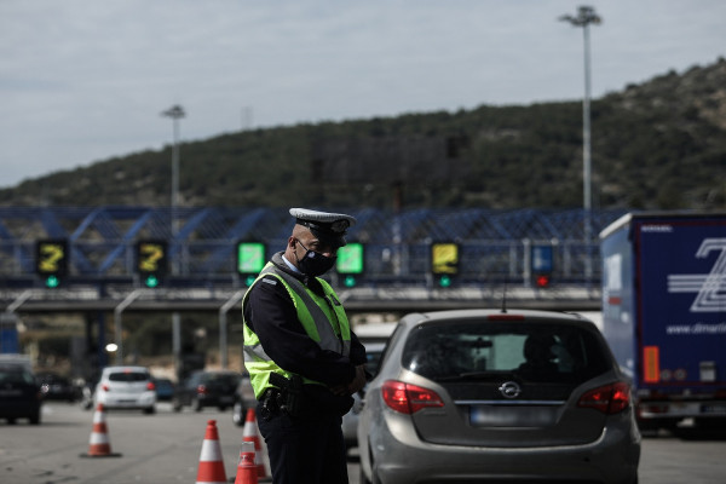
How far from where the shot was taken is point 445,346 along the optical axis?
1031 centimetres

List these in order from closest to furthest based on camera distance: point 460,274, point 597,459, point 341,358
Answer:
point 341,358 < point 597,459 < point 460,274

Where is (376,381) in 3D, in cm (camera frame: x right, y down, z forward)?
(10, 102, 1096)

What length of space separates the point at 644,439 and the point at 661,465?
540cm

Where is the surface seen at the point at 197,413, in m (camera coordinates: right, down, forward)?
(-4.74, 4.91, 43.25)

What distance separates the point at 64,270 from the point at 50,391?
9110mm

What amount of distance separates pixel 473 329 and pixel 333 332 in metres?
3.49

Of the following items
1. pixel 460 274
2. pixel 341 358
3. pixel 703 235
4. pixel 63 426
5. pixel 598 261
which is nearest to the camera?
pixel 341 358

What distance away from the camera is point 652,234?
20594 millimetres

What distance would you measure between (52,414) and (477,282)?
2816cm

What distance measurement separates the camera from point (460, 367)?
1019 cm

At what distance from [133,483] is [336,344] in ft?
29.0

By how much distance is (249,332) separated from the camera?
23.0 feet

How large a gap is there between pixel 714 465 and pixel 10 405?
58.7 ft

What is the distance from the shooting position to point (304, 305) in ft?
22.6

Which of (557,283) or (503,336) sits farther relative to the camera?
(557,283)

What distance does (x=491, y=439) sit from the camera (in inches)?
390

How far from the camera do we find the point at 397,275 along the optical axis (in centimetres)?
6662

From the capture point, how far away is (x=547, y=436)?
9.86m

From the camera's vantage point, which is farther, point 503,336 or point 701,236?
point 701,236

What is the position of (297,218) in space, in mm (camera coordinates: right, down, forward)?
(-305, -109, 6961)

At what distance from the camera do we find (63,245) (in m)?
58.1

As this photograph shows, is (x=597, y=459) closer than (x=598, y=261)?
Yes
